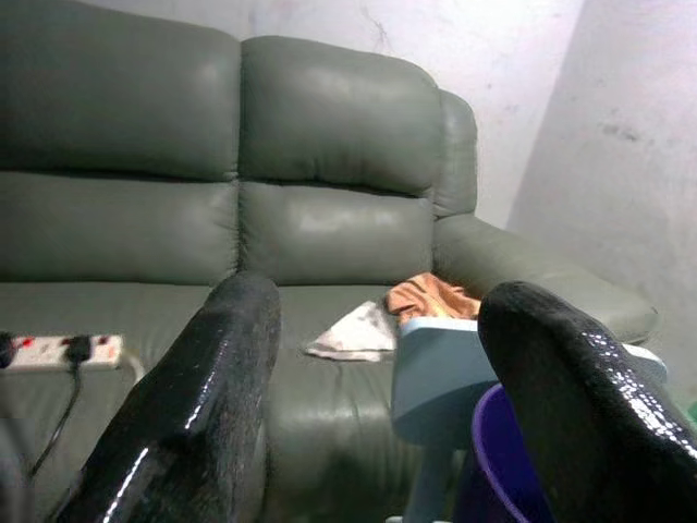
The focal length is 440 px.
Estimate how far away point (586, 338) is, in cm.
7.0
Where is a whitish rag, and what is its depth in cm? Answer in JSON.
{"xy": [351, 337], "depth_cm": 85.9}
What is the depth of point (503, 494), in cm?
39.2
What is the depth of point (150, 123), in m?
0.898
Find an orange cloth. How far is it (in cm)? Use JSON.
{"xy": [430, 298], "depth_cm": 97.7}
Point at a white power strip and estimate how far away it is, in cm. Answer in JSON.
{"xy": [48, 351], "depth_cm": 68.0}
